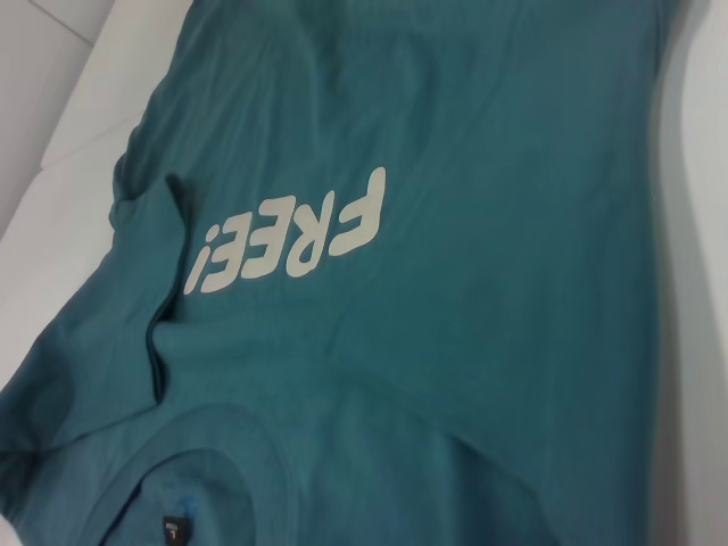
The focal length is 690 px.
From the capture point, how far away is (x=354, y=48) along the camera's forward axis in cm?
43.5

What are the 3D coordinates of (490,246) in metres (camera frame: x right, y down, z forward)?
(0.050, -0.012, 0.283)

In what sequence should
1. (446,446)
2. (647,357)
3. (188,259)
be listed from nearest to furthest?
(647,357) → (446,446) → (188,259)

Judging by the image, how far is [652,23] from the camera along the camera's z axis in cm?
27.3

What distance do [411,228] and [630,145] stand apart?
0.104 metres

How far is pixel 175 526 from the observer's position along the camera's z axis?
0.342 meters

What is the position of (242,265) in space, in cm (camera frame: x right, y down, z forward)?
(-7.6, -0.6, 41.3)

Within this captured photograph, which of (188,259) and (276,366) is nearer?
(276,366)

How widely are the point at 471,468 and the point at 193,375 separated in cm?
20.3

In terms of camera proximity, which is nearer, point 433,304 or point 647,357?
point 647,357

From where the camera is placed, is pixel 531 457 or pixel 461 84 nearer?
pixel 531 457

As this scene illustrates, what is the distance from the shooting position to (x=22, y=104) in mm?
913

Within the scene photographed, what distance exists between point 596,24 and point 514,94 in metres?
0.043

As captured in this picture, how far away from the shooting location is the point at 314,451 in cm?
30.3

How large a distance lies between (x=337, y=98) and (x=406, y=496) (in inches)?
10.03

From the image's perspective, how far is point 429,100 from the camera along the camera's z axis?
0.356m

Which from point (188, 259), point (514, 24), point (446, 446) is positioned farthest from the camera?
point (188, 259)

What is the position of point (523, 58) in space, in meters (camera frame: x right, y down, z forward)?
(0.070, -0.099, 0.317)

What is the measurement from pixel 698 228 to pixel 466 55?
163mm

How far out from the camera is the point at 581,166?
10.52 inches

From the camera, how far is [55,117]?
37.20 inches

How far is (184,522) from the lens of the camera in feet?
1.114

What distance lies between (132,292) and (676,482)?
0.378 metres
